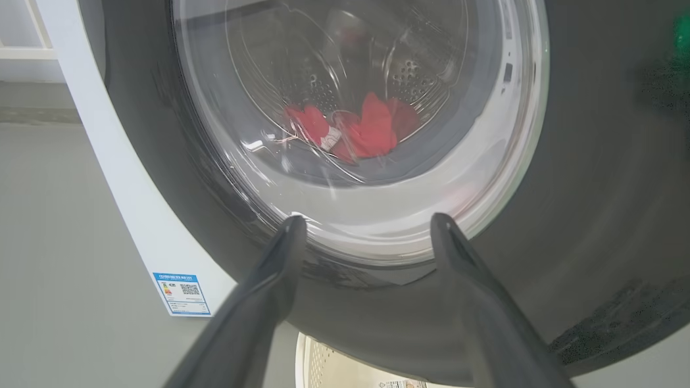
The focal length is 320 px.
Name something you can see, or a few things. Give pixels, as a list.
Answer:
- clothes (361,130)

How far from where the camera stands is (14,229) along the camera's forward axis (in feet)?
2.475

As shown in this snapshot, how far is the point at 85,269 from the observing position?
2.209ft

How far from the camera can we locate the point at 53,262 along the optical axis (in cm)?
68.6

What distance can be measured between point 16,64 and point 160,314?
0.989 meters

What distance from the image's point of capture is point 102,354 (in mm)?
544

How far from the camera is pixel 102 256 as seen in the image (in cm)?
70.2

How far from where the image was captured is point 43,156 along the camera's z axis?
3.176ft

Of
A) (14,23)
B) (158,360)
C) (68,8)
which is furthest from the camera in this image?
(14,23)

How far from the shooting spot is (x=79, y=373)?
51.9cm

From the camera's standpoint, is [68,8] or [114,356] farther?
[114,356]

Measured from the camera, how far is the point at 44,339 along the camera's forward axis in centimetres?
56.1

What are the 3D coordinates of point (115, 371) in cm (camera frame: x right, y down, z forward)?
(-35.4, 27.4, 52.2)

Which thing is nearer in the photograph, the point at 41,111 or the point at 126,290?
the point at 126,290

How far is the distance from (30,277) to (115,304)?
20.9 cm

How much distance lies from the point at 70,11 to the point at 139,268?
521 mm

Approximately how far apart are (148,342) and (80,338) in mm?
119

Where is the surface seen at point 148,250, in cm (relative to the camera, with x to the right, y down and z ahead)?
(-27.4, 7.8, 47.0)
